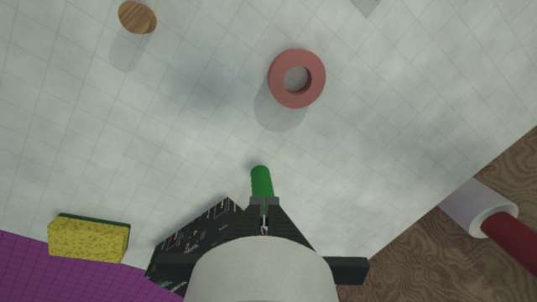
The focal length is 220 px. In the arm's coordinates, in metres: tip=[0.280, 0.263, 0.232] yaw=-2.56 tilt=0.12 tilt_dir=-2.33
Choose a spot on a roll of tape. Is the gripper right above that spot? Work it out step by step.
Roll of tape: pixel (310, 84)
Spot straight below the gripper: (253, 127)
Gap right in the picture ≈ 0.064 m
Gap up in the picture ≈ 0.059 m
Picture right, in the arm's axes = (cos(yaw), sin(yaw)) = (cos(-2.56), sin(-2.56)) = (-0.836, -0.549)
Picture up, in the arm's axes = (-sin(yaw), cos(yaw)) = (0.549, -0.836)
Move = gap right × picture right + gap up × picture up = 0.064 × (-0.836, -0.549) + 0.059 × (0.549, -0.836) = (-0.021, -0.084) m
New position = tip + move = (0.280, 0.263) + (-0.021, -0.084) = (0.259, 0.179) m
Length of the move = √((-0.021)² + (-0.084)²) = 0.087 m
Lined up (within 0.02 m)? 0.087 ≥ 0.02, so no
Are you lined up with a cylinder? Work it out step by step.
Cylinder: pixel (261, 183)
Spot straight below the gripper: (253, 127)
Gap right in the picture ≈ 0.007 m
Gap up in the picture ≈ -0.057 m
Picture right, in the arm's axes = (cos(yaw), sin(yaw)) = (cos(-2.56), sin(-2.56)) = (-0.836, -0.549)
Picture up, in the arm's axes = (-sin(yaw), cos(yaw)) = (0.549, -0.836)
Move = gap right × picture right + gap up × picture up = 0.007 × (-0.836, -0.549) + (-0.057) × (0.549, -0.836) = (-0.037, 0.044) m
New position = tip + move = (0.280, 0.263) + (-0.037, 0.044) = (0.243, 0.307) m
Length of the move = √((-0.037)² + 0.044²) = 0.057 m
Lined up (within 0.02 m)? 0.057 ≥ 0.02, so no
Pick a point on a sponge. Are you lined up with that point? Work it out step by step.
Sponge: pixel (88, 238)
Spot straight below the gripper: (253, 127)
Gap right in the picture ≈ -0.233 m
Gap up in the picture ≈ -0.152 m
Picture right, in the arm's axes = (cos(yaw), sin(yaw)) = (cos(-2.56), sin(-2.56)) = (-0.836, -0.549)
Picture up, in the arm's axes = (-sin(yaw), cos(yaw)) = (0.549, -0.836)
Move = gap right × picture right + gap up × picture up = -0.233 × (-0.836, -0.549) + (-0.152) × (0.549, -0.836) = (0.111, 0.255) m
New position = tip + move = (0.280, 0.263) + (0.111, 0.255) = (0.391, 0.518) m
Length of the move = √(0.111² + 0.255²) = 0.278 m
Lined up (within 0.02 m)? 0.278 ≥ 0.02, so no
